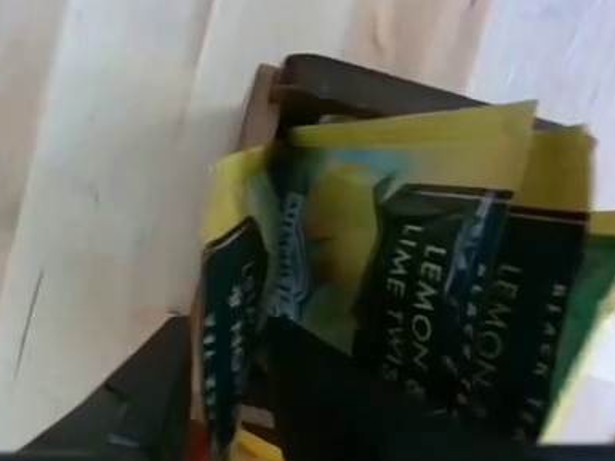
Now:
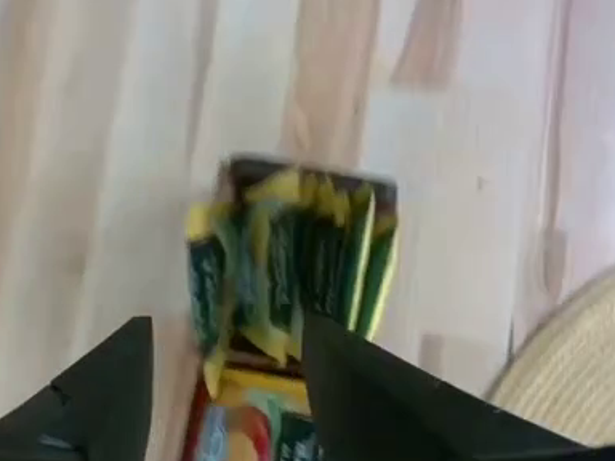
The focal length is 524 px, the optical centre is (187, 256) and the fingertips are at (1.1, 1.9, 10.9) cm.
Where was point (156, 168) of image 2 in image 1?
[140, 65]
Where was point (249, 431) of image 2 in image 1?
out of view
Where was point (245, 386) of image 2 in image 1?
out of view
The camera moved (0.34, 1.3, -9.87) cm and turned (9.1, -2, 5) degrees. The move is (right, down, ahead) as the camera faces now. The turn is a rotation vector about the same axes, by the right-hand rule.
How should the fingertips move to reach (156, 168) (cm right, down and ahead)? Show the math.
Match in image 1: (140, 65)
Lens distortion: small
With the camera's turn undone = (140, 65) rotated by (-9.1, 2, -5) degrees = (148, 159)
Shift in y = 159 - 168 = -9 px, too small to triangulate
Estimated depth ≈ 27.7 cm
Right of the camera = (x - centre x) * depth / focal length = (156 - 187) * 27.7 / 524 = -1.6 cm
Down from the camera = (y - centre y) * depth / focal length = (168 - 256) * 27.7 / 524 = -4.7 cm
Offset = (right, down, depth) - fingertips = (-1.6, -4.7, 27.7) - (1.1, 1.9, 10.9) = (-2.7, -6.6, 16.8) cm
Is that point where the fingertips would close? no
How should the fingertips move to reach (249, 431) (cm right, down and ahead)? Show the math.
Match in image 1: out of view, so can't triangulate
Estimated depth ≈ 19.3 cm
Right of the camera = (x - centre x) * depth / focal length = (249 - 187) * 19.3 / 524 = 2.3 cm
Down from the camera = (y - centre y) * depth / focal length = (431 - 256) * 19.3 / 524 = 6.4 cm
Offset = (right, down, depth) - fingertips = (2.3, 6.4, 19.3) - (1.1, 1.9, 10.9) = (1.2, 4.5, 8.4) cm
Is that point where the fingertips would close? no
